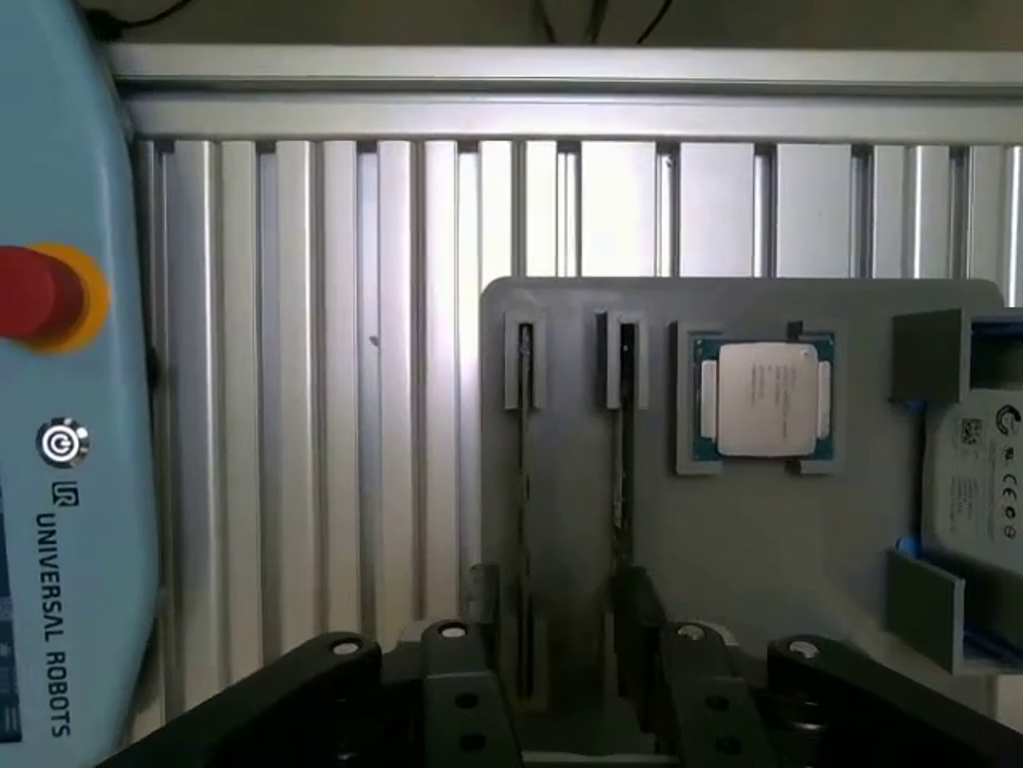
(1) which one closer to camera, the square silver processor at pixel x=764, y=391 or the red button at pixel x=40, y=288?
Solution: red button
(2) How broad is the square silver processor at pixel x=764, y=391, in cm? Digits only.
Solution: 4.9
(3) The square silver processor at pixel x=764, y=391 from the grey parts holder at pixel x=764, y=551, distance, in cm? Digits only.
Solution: 6.5
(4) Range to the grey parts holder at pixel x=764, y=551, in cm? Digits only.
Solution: 24.8
